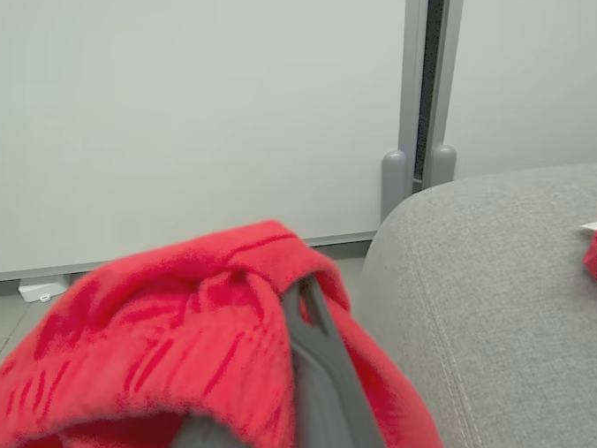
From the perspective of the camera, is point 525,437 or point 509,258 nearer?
point 525,437

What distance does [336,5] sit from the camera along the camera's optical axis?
58.0 cm

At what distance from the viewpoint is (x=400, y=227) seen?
0.42 metres

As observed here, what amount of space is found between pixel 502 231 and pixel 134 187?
57.8cm

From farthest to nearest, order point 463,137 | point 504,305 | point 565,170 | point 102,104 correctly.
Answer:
point 463,137, point 102,104, point 565,170, point 504,305

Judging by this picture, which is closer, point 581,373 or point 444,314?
point 581,373

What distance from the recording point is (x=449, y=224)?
38.1 centimetres

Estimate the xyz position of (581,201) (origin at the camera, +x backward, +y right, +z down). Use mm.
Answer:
(-370, 239, -19)

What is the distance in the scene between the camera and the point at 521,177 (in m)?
0.43

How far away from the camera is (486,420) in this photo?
24.3cm

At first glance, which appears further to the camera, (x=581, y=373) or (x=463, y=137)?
(x=463, y=137)

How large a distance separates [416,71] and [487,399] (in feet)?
1.67

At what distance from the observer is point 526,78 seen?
2.141ft

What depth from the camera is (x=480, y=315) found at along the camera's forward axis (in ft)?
0.97

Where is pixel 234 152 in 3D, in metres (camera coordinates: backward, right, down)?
(-0.694, -0.104, -0.114)

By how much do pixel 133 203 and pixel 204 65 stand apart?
0.895 ft

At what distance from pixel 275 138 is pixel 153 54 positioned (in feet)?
0.70

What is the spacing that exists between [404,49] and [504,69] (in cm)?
15.4

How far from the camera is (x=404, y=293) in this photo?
1.173 feet

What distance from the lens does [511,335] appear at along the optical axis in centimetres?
27.5

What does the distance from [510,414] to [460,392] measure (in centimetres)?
3.2

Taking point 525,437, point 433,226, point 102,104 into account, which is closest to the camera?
point 525,437

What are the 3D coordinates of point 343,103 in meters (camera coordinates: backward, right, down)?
(-0.661, 0.067, -0.180)
